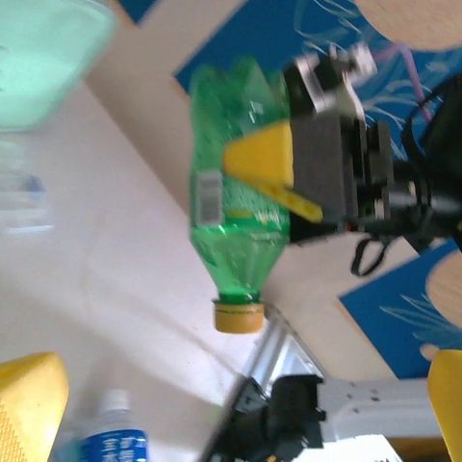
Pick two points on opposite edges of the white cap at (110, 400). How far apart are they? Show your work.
Physical size ≈ 2.7 cm
Edges: (100, 402), (128, 398)
Size in pixels = sqrt((128 - 100)^2 + (402 - 398)^2) = 28 px
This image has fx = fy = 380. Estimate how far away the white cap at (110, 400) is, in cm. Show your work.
Distance from the camera = focal length * physical size / size in pixels = 380 * 2.7 / 28 = 36.6 cm
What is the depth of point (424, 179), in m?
0.262
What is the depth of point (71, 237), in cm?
50.3
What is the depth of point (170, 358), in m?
0.523
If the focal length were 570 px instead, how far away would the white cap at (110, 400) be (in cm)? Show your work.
Distance from the camera = focal length * physical size / size in pixels = 570 * 2.7 / 28 = 55.0 cm
